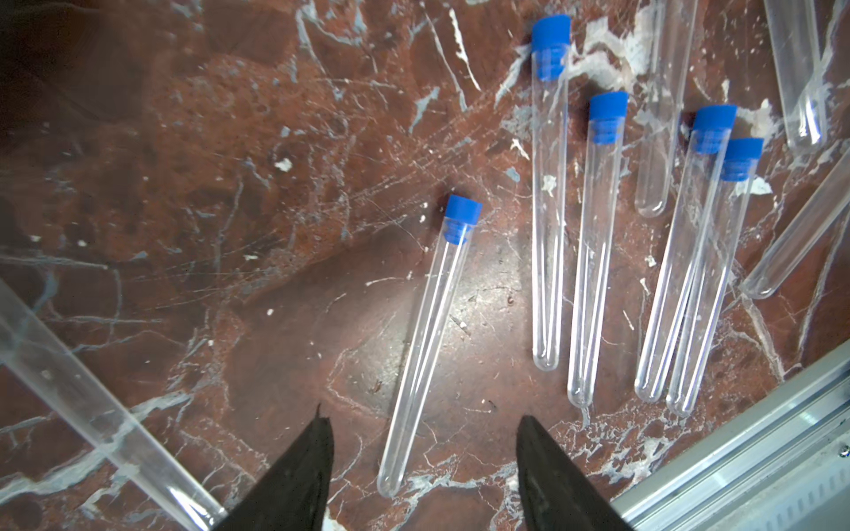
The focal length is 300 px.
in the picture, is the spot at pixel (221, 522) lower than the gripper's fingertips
yes
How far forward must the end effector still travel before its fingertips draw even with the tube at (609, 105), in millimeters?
90
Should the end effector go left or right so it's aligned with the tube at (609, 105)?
right
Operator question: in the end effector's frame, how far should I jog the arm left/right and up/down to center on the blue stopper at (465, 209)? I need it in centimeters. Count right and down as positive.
(+1.9, -4.8)
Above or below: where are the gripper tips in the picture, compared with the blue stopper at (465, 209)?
below
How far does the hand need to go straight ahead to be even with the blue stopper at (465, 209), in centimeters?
6.8
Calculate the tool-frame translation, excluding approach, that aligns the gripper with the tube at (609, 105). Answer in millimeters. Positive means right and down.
(+85, -87)
